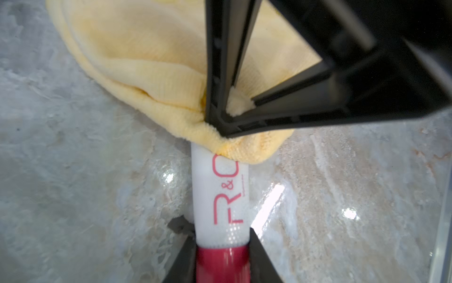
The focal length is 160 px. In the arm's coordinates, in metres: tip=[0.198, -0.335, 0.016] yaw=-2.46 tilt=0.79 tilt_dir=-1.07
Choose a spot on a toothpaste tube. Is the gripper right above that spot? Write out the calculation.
Toothpaste tube: at (220, 196)
Spot straight below the gripper: (223, 232)
Error right in the image: about -0.006 m
Error up in the image: about 0.019 m
Image right, in the arm's axes = (cos(yaw), sin(yaw)) = (cos(-2.46), sin(-2.46)) = (-0.777, -0.630)
Image up, in the arm's axes = (-sin(yaw), cos(yaw)) = (0.630, -0.777)
Move = error right * image right + error up * image up = -0.006 * (-0.777, -0.630) + 0.019 * (0.630, -0.777) = (0.017, -0.011) m
New position = tip + move = (0.198, -0.335) + (0.017, -0.011) = (0.215, -0.346) m
Distance to move = sqrt(0.017^2 + (-0.011)^2) = 0.02025 m
Lined up (within 0.02 m)? 0.02025 >= 0.02, so no
